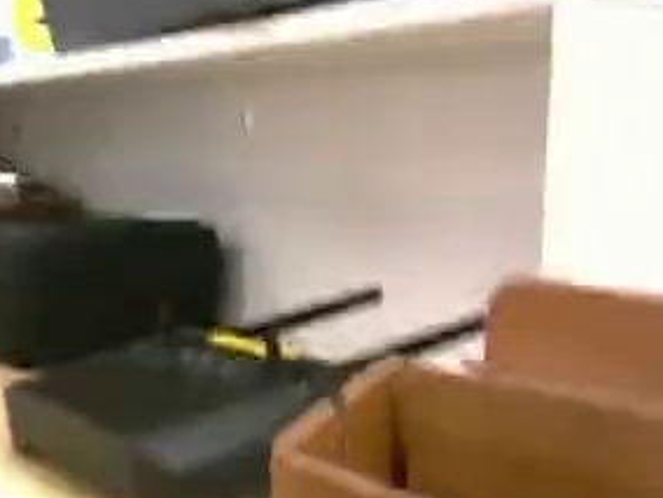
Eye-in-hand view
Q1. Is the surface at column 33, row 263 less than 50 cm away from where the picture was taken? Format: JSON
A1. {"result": false}

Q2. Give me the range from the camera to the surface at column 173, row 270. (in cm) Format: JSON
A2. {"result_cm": 76.5}

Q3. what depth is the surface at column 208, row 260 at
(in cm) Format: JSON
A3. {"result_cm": 78.6}

